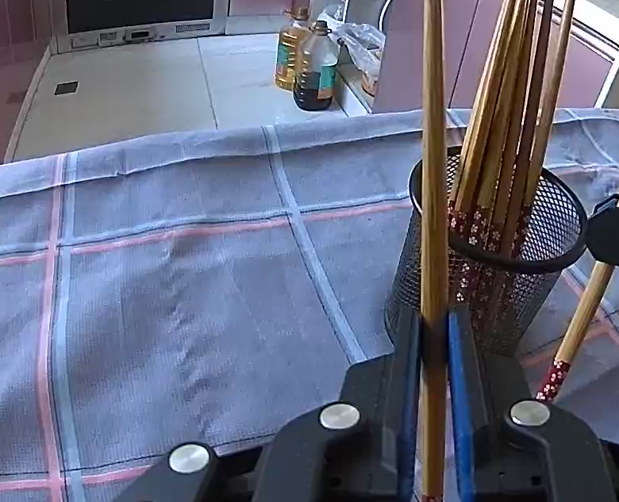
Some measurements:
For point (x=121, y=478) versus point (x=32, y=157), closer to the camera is point (x=121, y=478).
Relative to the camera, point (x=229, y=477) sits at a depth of 0.075 m.
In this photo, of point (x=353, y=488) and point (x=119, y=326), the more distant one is point (x=119, y=326).
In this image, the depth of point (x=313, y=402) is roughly 0.230 m.
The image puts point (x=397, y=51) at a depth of 1.359 m.
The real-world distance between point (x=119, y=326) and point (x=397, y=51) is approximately 1.329 m.
